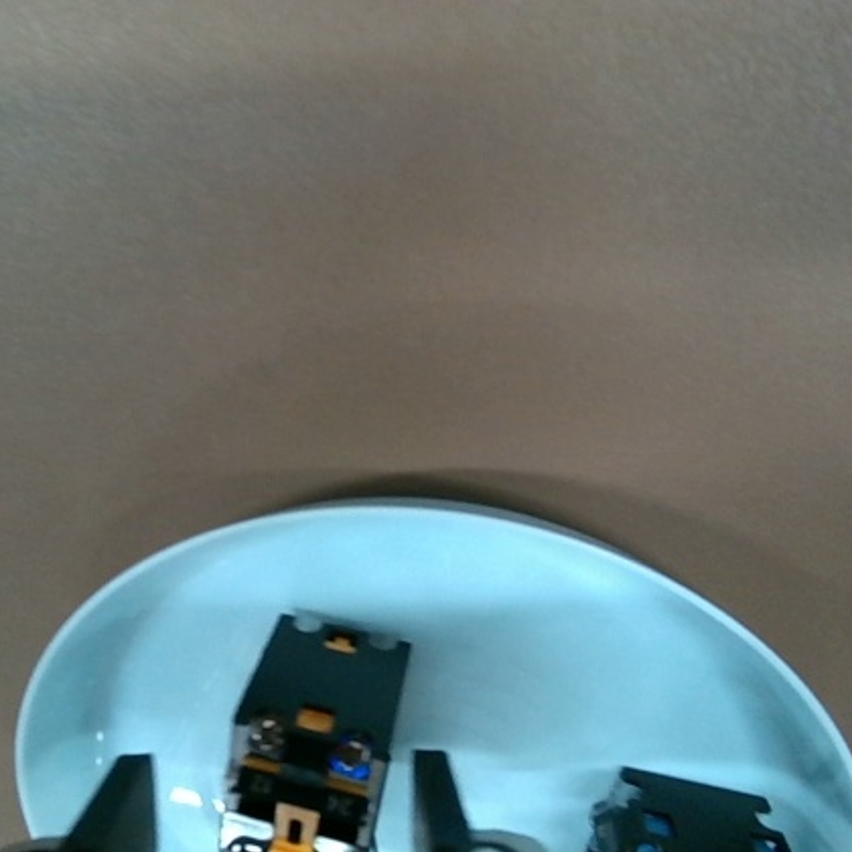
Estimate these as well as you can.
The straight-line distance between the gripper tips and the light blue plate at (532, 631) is 61 mm.
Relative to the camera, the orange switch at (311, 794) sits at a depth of 138 mm.
